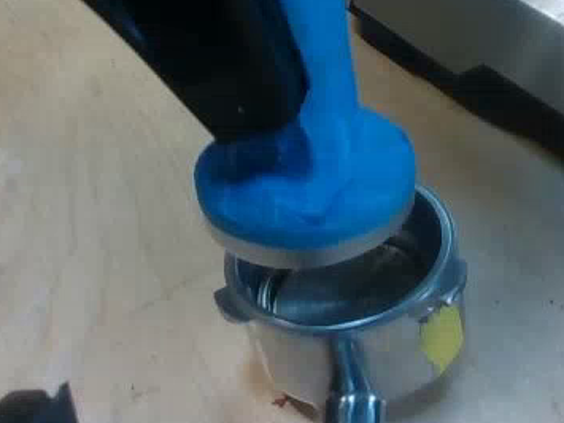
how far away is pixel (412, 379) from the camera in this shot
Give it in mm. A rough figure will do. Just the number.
238
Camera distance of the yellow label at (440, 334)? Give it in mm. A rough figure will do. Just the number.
232
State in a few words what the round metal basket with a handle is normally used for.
holding ground coffee for espresso
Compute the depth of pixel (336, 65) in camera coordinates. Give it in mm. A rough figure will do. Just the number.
196
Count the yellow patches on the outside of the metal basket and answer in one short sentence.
There is one yellow patch.
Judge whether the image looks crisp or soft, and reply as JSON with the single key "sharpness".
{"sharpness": "soft"}
